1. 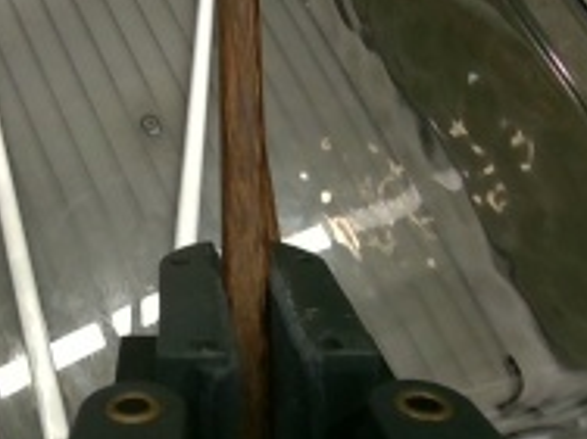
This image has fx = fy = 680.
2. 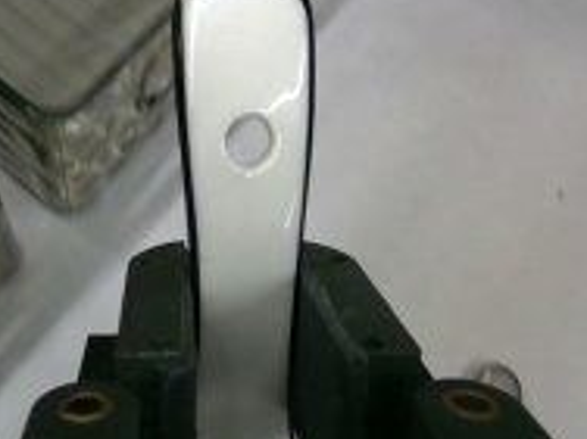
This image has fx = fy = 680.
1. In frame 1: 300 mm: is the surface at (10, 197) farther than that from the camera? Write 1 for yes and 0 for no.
0
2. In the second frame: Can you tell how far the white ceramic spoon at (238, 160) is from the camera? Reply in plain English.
The distance from the camera to the white ceramic spoon at (238, 160) is 92 mm.
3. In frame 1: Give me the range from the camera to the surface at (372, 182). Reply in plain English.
From the lens, the surface at (372, 182) is about 236 mm away.
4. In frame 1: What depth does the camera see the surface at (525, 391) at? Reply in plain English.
Seen from the camera, the surface at (525, 391) lies at a depth of 223 mm.
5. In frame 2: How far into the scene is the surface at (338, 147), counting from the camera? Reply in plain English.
The surface at (338, 147) appears at a camera distance of 259 mm.
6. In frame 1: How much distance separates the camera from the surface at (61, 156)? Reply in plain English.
The depth of the surface at (61, 156) is 208 mm.
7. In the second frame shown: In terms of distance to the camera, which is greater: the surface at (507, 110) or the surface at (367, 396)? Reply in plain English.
In terms of distance to the camera, between the surface at (507, 110) and the surface at (367, 396) the larger belongs to the surface at (507, 110).
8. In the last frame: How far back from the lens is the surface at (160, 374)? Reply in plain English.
Seen from the camera, the surface at (160, 374) lies at a depth of 74 mm.
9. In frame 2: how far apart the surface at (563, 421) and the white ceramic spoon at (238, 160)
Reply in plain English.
The white ceramic spoon at (238, 160) lies at a distance from the surface at (563, 421) of about 201 mm.
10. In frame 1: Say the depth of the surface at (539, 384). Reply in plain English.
The range from the camera to the surface at (539, 384) is 226 mm.
